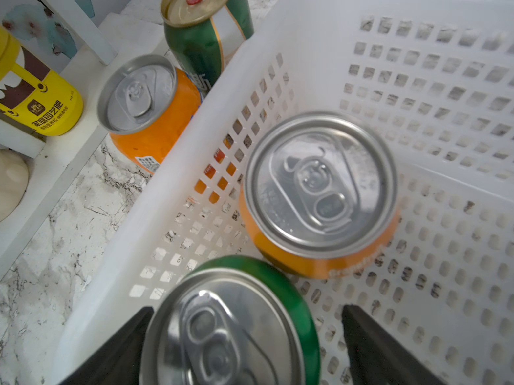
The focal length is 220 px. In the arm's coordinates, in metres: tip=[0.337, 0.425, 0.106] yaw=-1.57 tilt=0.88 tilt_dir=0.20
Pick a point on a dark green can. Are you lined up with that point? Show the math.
Dark green can: at (208, 28)
Spot straight below the gripper: (245, 321)
Gap right in the picture ~ -0.020 m
Gap up in the picture ~ 0.159 m
Picture right, in the arm's axes = (cos(yaw), sin(yaw)) = (cos(-1.57), sin(-1.57)) = (0.001, -1.000)
Picture up, in the arm's axes = (-sin(yaw), cos(yaw)) = (1.000, 0.001)
Move = gap right * picture right + gap up * picture up = -0.020 * (0.001, -1.000) + 0.159 * (1.000, 0.001) = (0.159, 0.020) m
Goal = tip + move = (0.337, 0.425) + (0.159, 0.020) = (0.496, 0.445) m
Length of the move = sqrt(0.159**2 + 0.020**2) = 0.160 m
Lined up (within 0.02 m)? 0.160 >= 0.02, so no
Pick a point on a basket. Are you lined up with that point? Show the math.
Basket: at (444, 71)
Spot straight below the gripper: (245, 321)
Gap right in the picture ~ 0.118 m
Gap up in the picture ~ 0.125 m
Picture right, in the arm's axes = (cos(yaw), sin(yaw)) = (cos(-1.57), sin(-1.57)) = (0.001, -1.000)
Picture up, in the arm's axes = (-sin(yaw), cos(yaw)) = (1.000, 0.001)
Move = gap right * picture right + gap up * picture up = 0.118 * (0.001, -1.000) + 0.125 * (1.000, 0.001) = (0.125, -0.118) m
Goal = tip + move = (0.337, 0.425) + (0.125, -0.118) = (0.462, 0.307) m
Length of the move = sqrt(0.125**2 + (-0.118)**2) = 0.172 m
Lined up (within 0.02 m)? 0.172 >= 0.02, so no
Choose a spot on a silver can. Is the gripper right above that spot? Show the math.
Silver can: at (319, 198)
Spot straight below the gripper: (245, 321)
Gap right in the picture ~ 0.034 m
Gap up in the picture ~ 0.040 m
Picture right, in the arm's axes = (cos(yaw), sin(yaw)) = (cos(-1.57), sin(-1.57)) = (0.001, -1.000)
Picture up, in the arm's axes = (-sin(yaw), cos(yaw)) = (1.000, 0.001)
Move = gap right * picture right + gap up * picture up = 0.034 * (0.001, -1.000) + 0.040 * (1.000, 0.001) = (0.040, -0.034) m
Goal = tip + move = (0.337, 0.425) + (0.040, -0.034) = (0.377, 0.391) m
Length of the move = sqrt(0.040**2 + (-0.034)**2) = 0.052 m
Lined up (within 0.02 m)? 0.052 >= 0.02, so no
